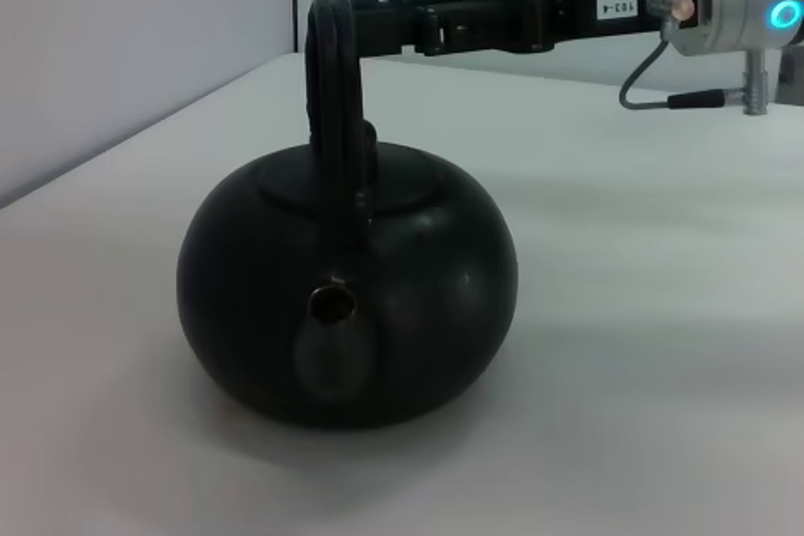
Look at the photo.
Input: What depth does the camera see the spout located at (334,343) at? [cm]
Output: 35
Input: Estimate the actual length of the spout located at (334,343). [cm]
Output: 4
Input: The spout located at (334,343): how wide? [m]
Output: 0.03
